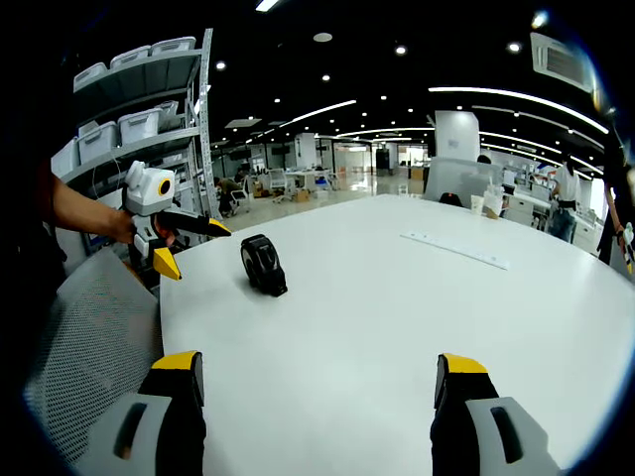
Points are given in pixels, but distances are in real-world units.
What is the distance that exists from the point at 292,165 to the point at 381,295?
537.2 centimetres

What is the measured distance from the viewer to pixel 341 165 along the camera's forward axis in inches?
192.52

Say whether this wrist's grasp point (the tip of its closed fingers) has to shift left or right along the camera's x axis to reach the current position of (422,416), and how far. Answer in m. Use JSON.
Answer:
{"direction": "right", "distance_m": 0.087}

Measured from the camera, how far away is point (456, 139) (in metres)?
3.57

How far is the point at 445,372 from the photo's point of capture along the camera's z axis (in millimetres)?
75

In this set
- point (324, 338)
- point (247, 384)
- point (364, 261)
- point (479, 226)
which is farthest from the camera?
point (479, 226)

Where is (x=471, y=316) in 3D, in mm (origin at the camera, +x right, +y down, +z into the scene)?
(217, 92, 234)

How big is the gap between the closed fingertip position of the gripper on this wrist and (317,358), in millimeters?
97

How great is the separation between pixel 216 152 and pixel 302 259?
18.609 ft

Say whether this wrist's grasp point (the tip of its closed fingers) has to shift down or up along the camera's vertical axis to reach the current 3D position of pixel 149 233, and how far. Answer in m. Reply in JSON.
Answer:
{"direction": "up", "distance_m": 0.086}

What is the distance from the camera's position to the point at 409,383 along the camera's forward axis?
0.542 ft

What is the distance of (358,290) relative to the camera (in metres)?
0.32

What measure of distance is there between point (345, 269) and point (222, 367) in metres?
0.26

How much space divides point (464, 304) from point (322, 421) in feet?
0.85

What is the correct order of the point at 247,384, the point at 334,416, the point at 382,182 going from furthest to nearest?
the point at 382,182, the point at 247,384, the point at 334,416

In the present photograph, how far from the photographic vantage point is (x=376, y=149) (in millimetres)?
4780

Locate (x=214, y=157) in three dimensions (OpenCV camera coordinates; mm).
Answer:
(-2784, -2514, 4635)

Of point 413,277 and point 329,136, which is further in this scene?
point 329,136

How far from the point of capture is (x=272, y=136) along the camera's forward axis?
4.85 metres

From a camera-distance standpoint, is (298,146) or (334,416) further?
(298,146)

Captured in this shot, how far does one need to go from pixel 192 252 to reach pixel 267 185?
4.56 meters

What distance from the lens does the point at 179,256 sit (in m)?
0.51

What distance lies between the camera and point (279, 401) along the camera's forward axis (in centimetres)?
15.8

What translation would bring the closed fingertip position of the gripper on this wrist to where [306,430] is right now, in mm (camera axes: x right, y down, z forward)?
(-16, 89, 4)

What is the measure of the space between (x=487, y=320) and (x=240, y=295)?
0.39m

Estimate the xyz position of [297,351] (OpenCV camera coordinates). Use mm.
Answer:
(-26, 112, 217)
